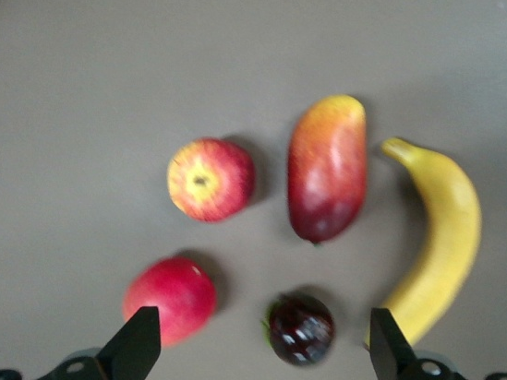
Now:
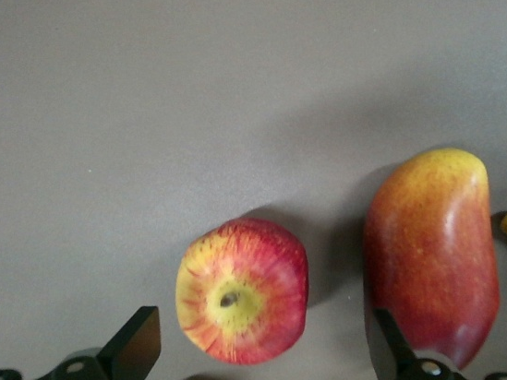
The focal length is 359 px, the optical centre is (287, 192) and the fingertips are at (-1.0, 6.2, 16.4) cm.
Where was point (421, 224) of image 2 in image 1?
[315, 139]
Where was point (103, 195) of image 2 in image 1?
[124, 126]
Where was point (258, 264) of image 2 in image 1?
[217, 159]
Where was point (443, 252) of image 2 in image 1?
[327, 156]
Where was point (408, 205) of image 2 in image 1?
[309, 128]
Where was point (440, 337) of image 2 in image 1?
[324, 208]
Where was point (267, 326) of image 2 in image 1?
[221, 196]
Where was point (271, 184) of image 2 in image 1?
[236, 119]
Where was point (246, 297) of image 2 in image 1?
[209, 179]
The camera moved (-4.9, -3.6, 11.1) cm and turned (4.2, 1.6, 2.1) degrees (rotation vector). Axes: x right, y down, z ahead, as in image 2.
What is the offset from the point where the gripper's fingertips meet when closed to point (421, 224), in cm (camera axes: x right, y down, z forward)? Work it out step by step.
Same point in image 1: (315, 139)
Lens distortion: small
Corrected for the turn = (315, 139) rotated by (-4.2, -1.6, -2.1) degrees = (303, 165)
Parallax in x = 303 - 421 = -118 px
Pixels from centre = 303 - 287 = 16 px
Depth = (focal length * move right - pixels from centre * move ahead) / parallax = (359 * (-4.9) - 16 * 11.1) / (-118) = (-1759.1 - 177.6) / (-118) = -1936.7 / (-118) = 16.4 cm
Right of the camera = (x - centre x) * depth / focal length = (421 - 287) * 16.4 / 359 = 6.1 cm
Down from the camera = (y - centre y) * depth / focal length = (224 - 192) * 16.4 / 359 = 1.5 cm
Offset = (right, down, depth) - fingertips = (6.1, 1.5, 16.4) - (-1.0, 6.2, 16.4) = (7.1, -4.7, 0.0) cm
Between the fingers? no
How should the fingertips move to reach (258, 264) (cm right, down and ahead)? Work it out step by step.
Same point in image 1: (217, 159)
Lens distortion: small
Corrected for the turn = (217, 159) rotated by (-4.2, -1.6, -2.1) degrees = (206, 188)
Parallax in y = 188 - 264 = -76 px
Pixels from centre = 188 - 192 = -4 px
Depth = (focal length * move down - pixels from centre * move ahead) / parallax = (359 * (-3.6) - (-4) * 11.1) / (-76) = (-1292.4 - (-44.4)) / (-76) = -1248 / (-76) = 16.4 cm
Right of the camera = (x - centre x) * depth / focal length = (258 - 287) * 16.4 / 359 = -1.3 cm
Down from the camera = (y - centre y) * depth / focal length = (264 - 192) * 16.4 / 359 = 3.3 cm
Offset = (right, down, depth) - fingertips = (-1.3, 3.3, 16.4) - (-1.0, 6.2, 16.4) = (-0.3, -2.9, 0.0) cm
Between the fingers? no
